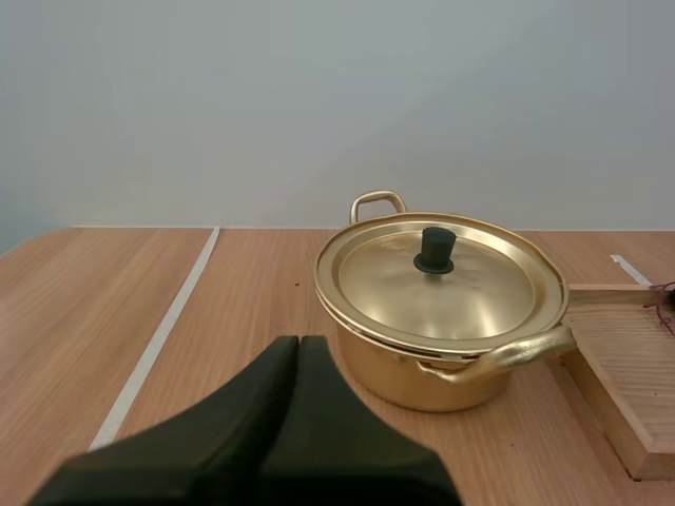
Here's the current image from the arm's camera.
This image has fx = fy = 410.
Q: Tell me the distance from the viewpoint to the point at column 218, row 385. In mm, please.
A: The point at column 218, row 385 sits about 289 millimetres away.
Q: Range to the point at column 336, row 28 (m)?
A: 0.385 metres, roughly.
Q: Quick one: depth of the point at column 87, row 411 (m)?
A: It's roughly 0.267 metres from the lens.
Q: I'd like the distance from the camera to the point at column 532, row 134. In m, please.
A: I'd say 0.437 metres.
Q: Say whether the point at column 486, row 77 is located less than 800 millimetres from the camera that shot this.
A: yes
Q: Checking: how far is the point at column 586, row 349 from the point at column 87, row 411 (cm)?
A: Approximately 34.3 centimetres.
